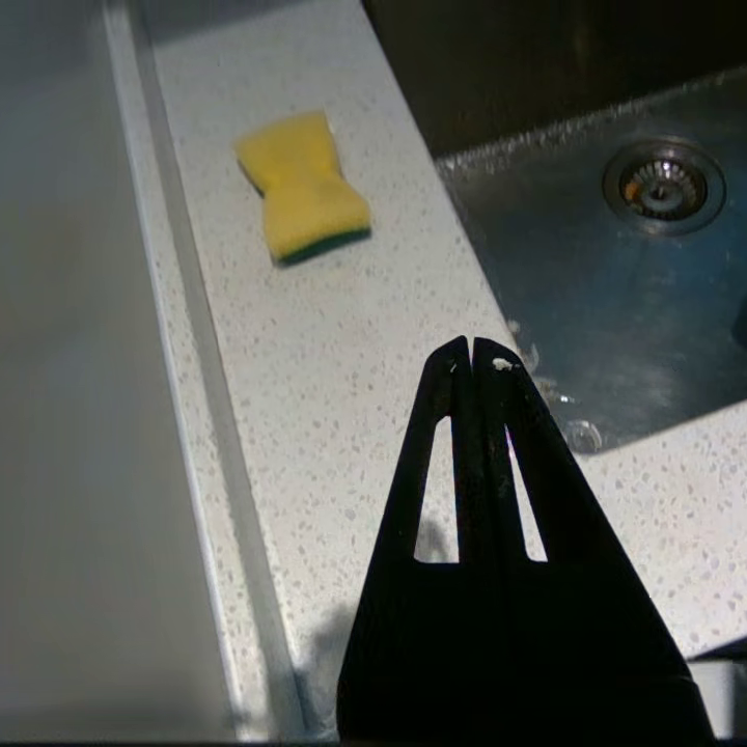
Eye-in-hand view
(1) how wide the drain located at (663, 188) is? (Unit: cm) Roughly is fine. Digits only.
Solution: 11
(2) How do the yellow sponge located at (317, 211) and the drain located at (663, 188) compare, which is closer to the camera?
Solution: yellow sponge
